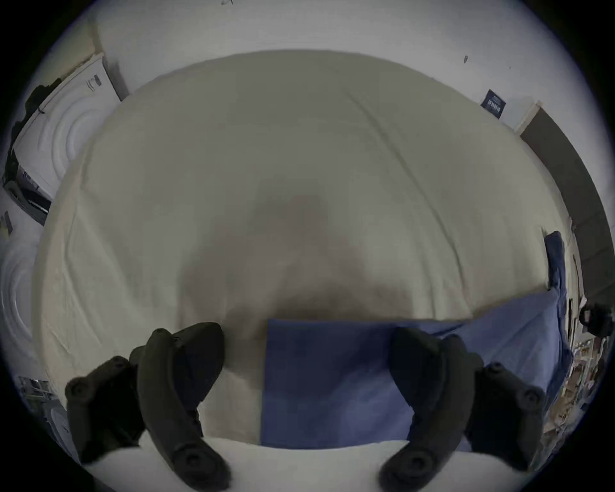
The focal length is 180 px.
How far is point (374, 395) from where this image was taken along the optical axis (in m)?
0.083

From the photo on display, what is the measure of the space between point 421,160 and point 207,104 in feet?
0.871

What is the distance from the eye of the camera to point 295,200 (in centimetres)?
11.6

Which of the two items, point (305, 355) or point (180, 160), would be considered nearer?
point (305, 355)

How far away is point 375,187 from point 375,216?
0.025 m

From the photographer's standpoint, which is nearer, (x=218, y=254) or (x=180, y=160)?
(x=218, y=254)

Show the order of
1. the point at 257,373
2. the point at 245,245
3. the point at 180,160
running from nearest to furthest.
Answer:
the point at 257,373 < the point at 245,245 < the point at 180,160

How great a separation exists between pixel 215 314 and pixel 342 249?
0.083 meters

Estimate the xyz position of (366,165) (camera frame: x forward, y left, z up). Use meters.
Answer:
(0.131, -0.047, 0.065)

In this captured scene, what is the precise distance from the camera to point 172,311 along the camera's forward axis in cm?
8.7

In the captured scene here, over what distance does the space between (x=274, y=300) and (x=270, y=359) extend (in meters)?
0.033

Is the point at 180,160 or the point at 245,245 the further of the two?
the point at 180,160

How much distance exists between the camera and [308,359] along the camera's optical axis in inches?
3.36

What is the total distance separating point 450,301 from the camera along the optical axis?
98mm

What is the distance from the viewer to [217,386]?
0.246 ft

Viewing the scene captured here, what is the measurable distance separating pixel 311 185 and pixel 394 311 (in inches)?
3.81

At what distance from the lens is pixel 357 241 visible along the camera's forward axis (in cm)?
10.9

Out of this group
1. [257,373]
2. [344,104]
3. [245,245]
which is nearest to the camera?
[257,373]

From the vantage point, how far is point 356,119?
0.157 meters

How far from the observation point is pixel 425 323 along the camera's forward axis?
0.303 feet

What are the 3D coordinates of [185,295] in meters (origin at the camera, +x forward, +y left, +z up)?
(0.091, 0.073, -0.029)

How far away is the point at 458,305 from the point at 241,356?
0.478 feet

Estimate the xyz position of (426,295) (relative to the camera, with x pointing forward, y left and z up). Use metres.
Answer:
(0.099, -0.077, -0.031)
